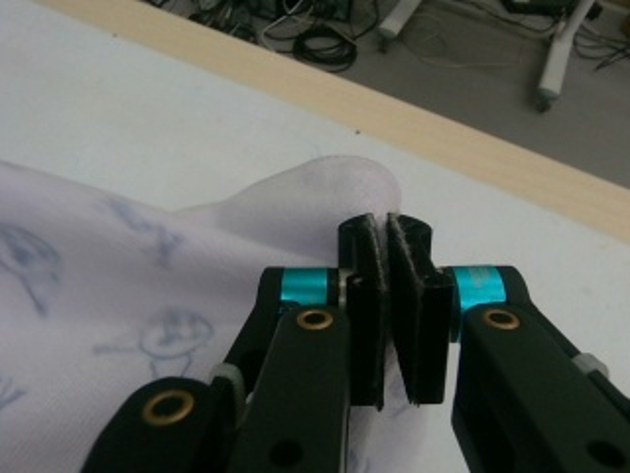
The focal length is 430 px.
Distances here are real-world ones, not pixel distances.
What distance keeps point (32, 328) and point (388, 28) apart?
152.9 centimetres

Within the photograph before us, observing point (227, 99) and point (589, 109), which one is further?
point (589, 109)

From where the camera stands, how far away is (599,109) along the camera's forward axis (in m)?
1.409

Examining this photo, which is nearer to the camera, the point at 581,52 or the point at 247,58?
the point at 247,58

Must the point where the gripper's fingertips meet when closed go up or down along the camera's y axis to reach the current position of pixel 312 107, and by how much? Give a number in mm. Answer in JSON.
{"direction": "up", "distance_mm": 103}

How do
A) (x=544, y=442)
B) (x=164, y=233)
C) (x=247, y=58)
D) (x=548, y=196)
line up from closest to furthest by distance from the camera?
(x=544, y=442) < (x=164, y=233) < (x=548, y=196) < (x=247, y=58)

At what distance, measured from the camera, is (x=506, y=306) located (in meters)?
0.071

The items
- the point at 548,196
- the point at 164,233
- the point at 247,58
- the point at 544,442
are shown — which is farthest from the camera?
the point at 247,58

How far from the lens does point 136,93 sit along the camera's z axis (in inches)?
11.49

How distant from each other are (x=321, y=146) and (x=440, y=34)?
5.083 ft

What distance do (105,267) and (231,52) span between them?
0.234m

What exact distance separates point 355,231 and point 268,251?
0.245 feet

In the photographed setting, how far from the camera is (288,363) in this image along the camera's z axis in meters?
0.060

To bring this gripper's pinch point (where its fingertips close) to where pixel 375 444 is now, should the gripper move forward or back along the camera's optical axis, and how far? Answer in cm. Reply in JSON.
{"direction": "forward", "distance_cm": 6.3}

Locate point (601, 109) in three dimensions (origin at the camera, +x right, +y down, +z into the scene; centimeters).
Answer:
(98.3, -43.6, 141.0)

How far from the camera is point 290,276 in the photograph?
87mm

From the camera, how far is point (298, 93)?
1.083 feet

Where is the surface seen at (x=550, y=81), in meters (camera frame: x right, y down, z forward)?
(0.769, -0.505, 1.352)

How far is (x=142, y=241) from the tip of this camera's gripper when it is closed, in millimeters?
114

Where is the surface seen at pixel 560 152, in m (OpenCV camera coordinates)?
(0.749, -0.256, 1.265)

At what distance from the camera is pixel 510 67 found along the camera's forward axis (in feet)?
4.923

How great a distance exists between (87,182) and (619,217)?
34.4 centimetres

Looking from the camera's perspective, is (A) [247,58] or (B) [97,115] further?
(A) [247,58]

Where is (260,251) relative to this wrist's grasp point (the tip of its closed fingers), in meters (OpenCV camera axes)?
(-0.036, -0.001, 0.059)

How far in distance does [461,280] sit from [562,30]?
187.2 centimetres

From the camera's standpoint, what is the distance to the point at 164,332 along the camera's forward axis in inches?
6.87

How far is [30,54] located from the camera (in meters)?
0.306
